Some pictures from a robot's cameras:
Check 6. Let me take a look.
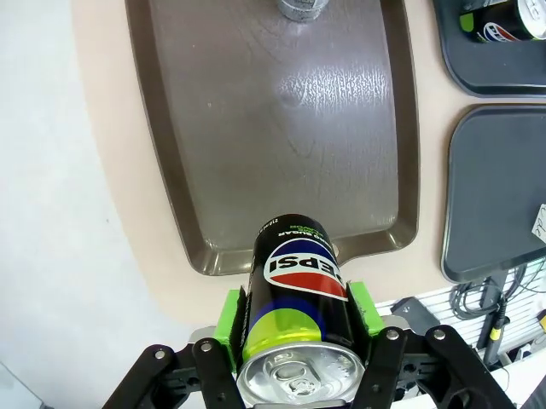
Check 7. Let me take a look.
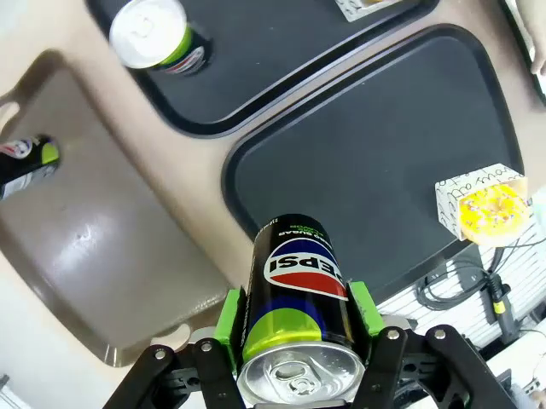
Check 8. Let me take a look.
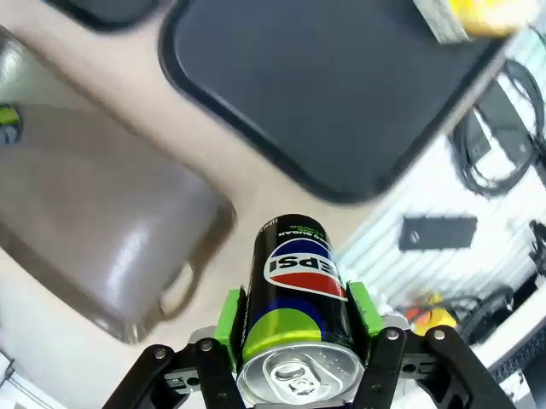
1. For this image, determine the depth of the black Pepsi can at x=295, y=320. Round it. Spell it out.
Eleven centimetres.
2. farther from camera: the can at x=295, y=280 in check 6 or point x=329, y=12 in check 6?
Point x=329, y=12 in check 6.
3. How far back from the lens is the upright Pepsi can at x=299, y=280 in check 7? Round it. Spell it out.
Thirteen centimetres.
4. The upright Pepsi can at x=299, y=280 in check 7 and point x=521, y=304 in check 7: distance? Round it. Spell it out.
Eighty-five centimetres.
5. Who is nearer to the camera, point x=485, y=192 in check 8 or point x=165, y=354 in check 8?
Point x=165, y=354 in check 8.
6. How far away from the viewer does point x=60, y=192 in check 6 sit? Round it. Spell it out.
Thirty-nine centimetres.
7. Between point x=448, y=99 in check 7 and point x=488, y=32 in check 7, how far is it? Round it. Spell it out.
Eleven centimetres.
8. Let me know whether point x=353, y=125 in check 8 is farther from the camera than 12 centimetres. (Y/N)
Y.
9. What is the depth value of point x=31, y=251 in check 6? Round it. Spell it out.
Forty-eight centimetres.
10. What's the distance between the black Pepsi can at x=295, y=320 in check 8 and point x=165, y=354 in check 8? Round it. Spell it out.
Five centimetres.
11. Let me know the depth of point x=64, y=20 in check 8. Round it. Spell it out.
Twenty-three centimetres.
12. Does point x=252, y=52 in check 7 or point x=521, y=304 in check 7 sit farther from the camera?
Point x=521, y=304 in check 7.
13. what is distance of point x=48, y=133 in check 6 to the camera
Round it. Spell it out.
Thirty-three centimetres.
